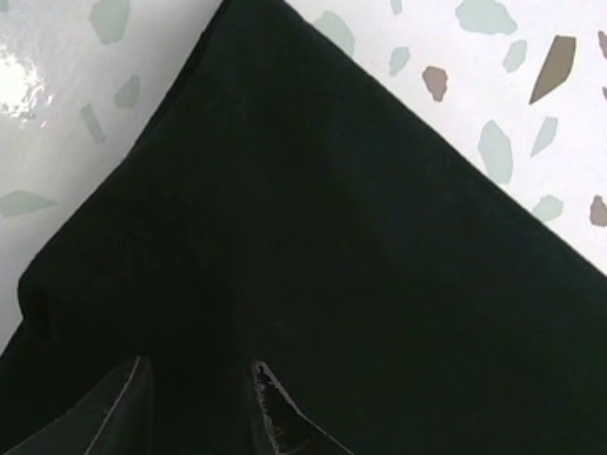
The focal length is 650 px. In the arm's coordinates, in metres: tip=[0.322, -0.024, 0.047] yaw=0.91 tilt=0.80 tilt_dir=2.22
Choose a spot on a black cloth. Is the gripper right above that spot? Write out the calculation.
Black cloth: at (289, 224)
Spot straight below the gripper: (168, 345)
Offset right in the picture: about 0.035 m
Offset up in the picture: about 0.033 m
Picture right, in the arm's axes = (cos(yaw), sin(yaw)) = (cos(0.91), sin(0.91)) = (0.614, 0.790)
Picture up, in the arm's axes = (-sin(yaw), cos(yaw)) = (-0.790, 0.614)
Move = offset right * picture right + offset up * picture up = 0.035 * (0.614, 0.790) + 0.033 * (-0.790, 0.614) = (-0.005, 0.048) m
Target = tip + move = (0.322, -0.024) + (-0.005, 0.048) = (0.317, 0.024) m
Length of the move = sqrt((-0.005)^2 + 0.048^2) = 0.048 m
Lined up (within 0.02 m)? 0.048 >= 0.02, so no
